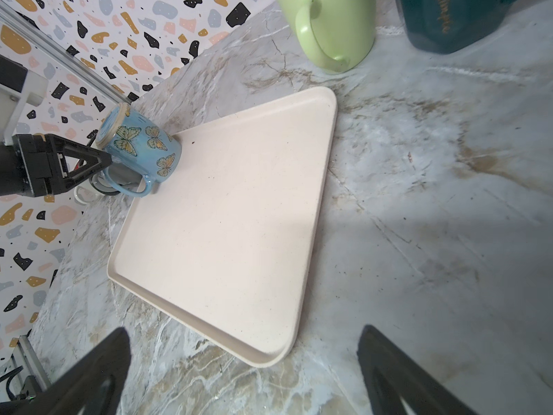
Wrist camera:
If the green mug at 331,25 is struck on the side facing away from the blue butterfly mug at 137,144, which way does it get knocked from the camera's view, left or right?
left

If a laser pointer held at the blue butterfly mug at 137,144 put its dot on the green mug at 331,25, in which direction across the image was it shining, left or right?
right

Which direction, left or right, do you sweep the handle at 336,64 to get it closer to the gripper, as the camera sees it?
left

